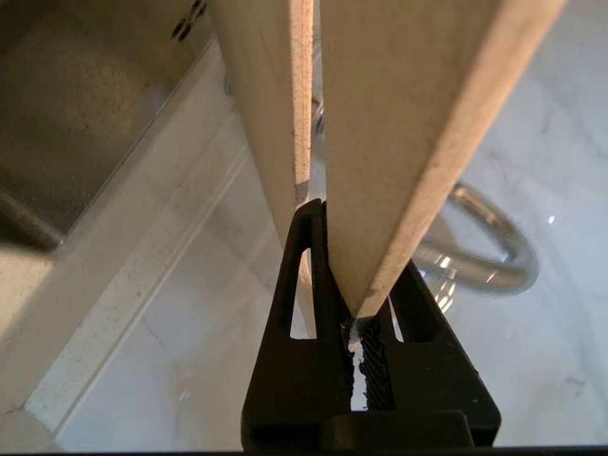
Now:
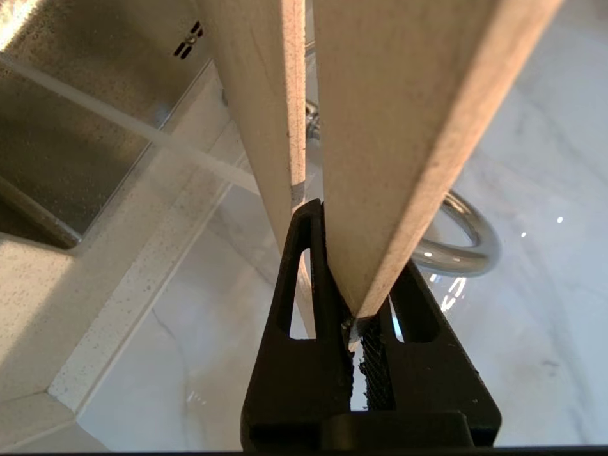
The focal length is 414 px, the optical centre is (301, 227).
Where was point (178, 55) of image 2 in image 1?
[176, 36]
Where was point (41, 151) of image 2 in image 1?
[18, 140]
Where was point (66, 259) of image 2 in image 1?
[45, 265]
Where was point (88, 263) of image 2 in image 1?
[71, 268]
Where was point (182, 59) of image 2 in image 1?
[180, 40]
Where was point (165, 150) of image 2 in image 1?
[159, 143]
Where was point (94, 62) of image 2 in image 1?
[79, 42]
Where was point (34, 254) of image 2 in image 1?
[6, 261]
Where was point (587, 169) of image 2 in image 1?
out of view
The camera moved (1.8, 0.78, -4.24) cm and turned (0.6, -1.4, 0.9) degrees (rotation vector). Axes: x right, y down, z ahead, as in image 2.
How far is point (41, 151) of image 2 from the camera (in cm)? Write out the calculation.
Match in image 1: (18, 140)
Lens distortion: small
Without the rotation = (18, 140) rotated by (-0.6, 1.4, -0.9) degrees = (32, 150)
Disparity in x = 32 - 41 = -9 px, too small to triangulate
Estimated depth: about 42.9 cm
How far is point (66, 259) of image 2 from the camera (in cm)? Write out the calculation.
Match in image 1: (45, 265)
Lens distortion: small
Without the rotation = (45, 265) rotated by (-0.6, 1.4, -0.9) degrees = (59, 273)
Disparity in y = 273 - 259 = 14 px
Pixels from centre = 273 - 227 = 46 px
Depth = (focal length * move down - pixels from centre * move ahead) / disparity = (414 * 0.78 - 46 * (-4.24)) / 14 = (322.92 - (-195.04)) / 14 = 517.96 / 14 = 37.0 cm
